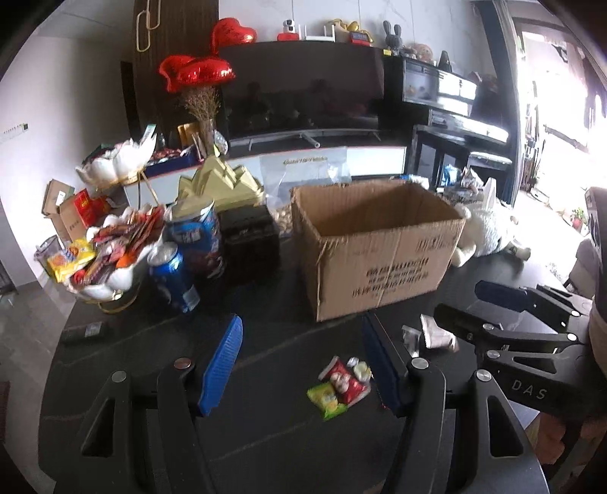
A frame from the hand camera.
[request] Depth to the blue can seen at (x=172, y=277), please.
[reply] 307 mm
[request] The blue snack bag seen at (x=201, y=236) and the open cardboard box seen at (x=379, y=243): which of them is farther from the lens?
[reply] the blue snack bag
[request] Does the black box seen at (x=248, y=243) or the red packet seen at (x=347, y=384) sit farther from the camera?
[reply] the black box
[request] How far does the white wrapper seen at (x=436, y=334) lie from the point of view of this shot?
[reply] 273 mm
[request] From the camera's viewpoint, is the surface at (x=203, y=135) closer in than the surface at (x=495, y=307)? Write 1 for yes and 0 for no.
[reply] 0
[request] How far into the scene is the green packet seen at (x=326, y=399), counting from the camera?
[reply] 239 mm
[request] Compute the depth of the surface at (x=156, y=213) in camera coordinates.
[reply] 373 mm
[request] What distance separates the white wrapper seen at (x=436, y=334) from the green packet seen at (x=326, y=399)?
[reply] 174 mm
